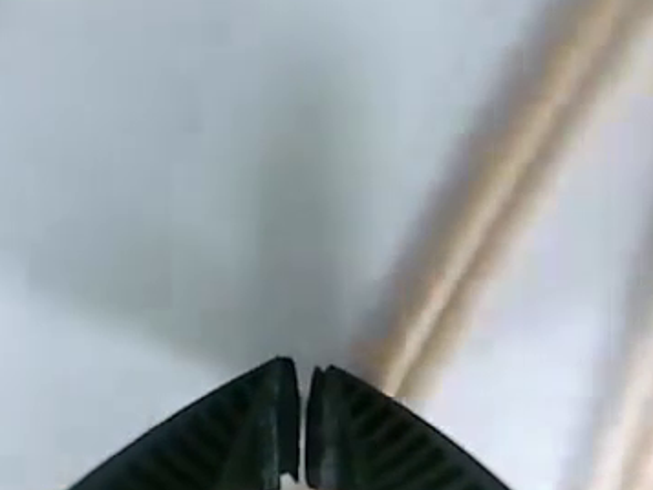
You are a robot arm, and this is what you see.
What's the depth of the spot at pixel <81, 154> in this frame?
Around 12.2 centimetres

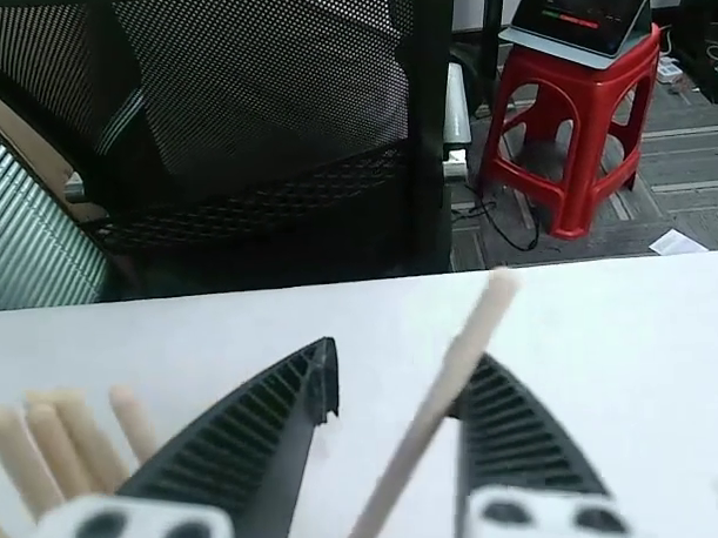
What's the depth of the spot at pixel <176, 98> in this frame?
Around 53.4 centimetres

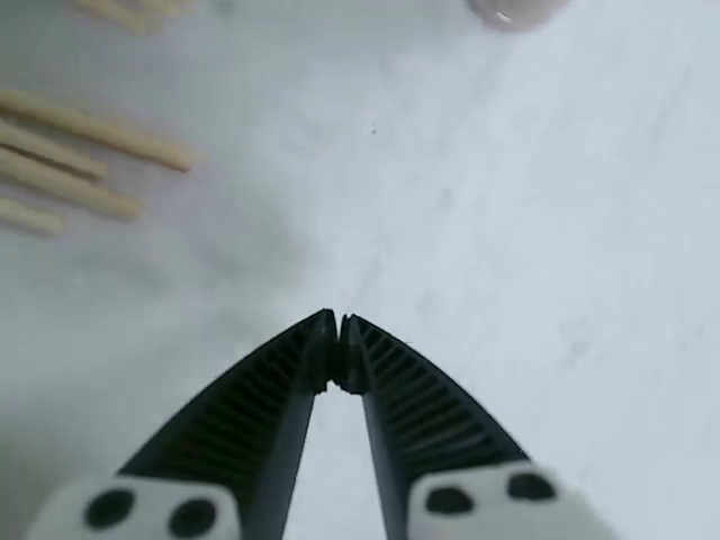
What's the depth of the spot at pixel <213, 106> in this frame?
Around 15.3 centimetres

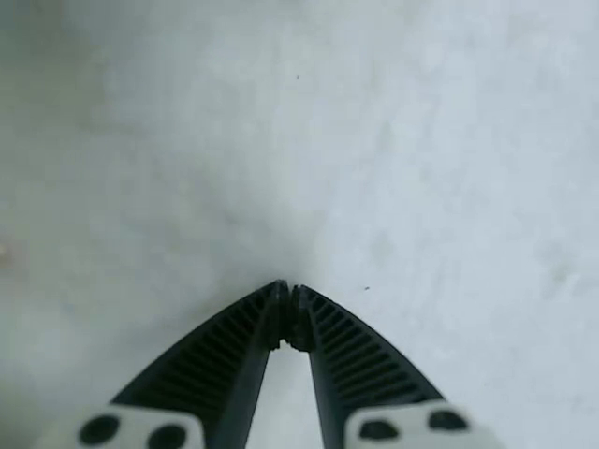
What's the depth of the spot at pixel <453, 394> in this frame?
Around 15.0 centimetres

